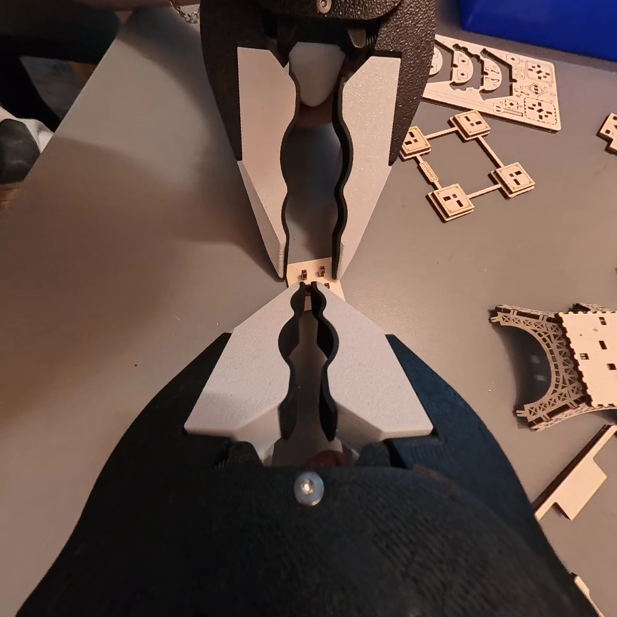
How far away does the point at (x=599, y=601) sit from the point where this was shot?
12.4 cm.
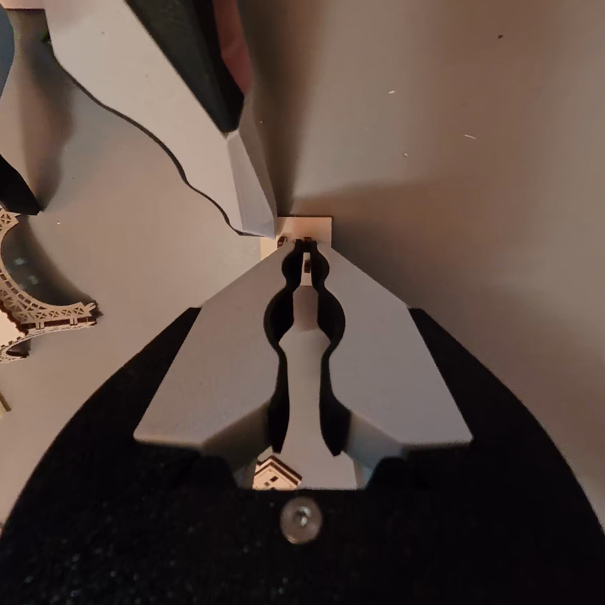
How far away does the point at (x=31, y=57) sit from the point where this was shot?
13.5 cm.
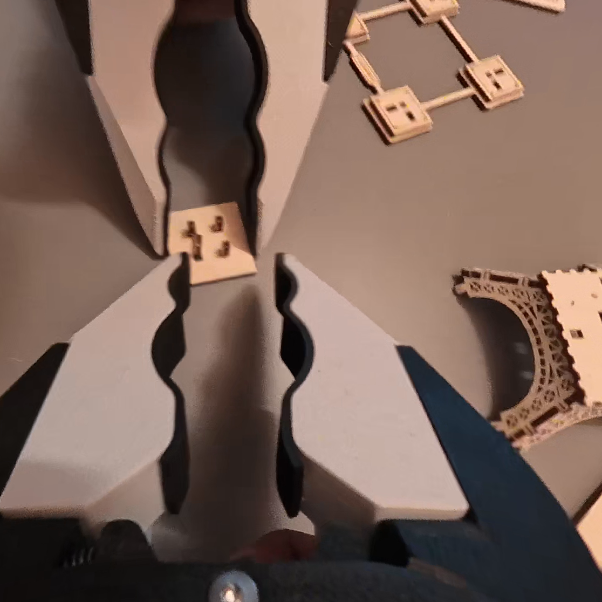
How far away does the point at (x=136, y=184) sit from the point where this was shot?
14.5 cm.
